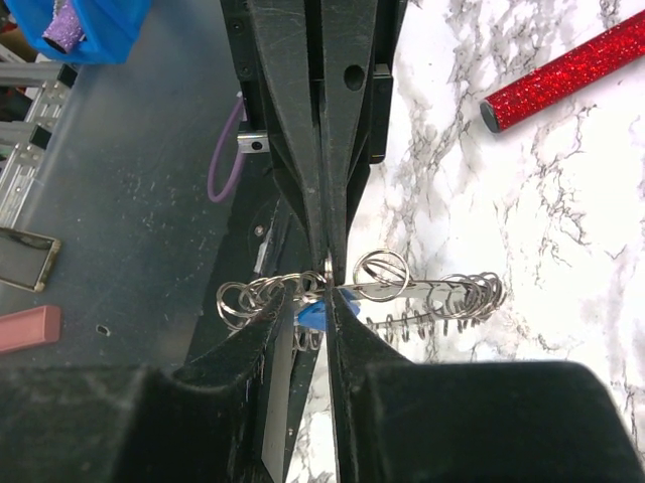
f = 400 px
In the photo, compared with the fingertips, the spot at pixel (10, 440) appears lower.
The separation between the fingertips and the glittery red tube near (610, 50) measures 40.9cm.
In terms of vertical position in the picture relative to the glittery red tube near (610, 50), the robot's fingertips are further down.
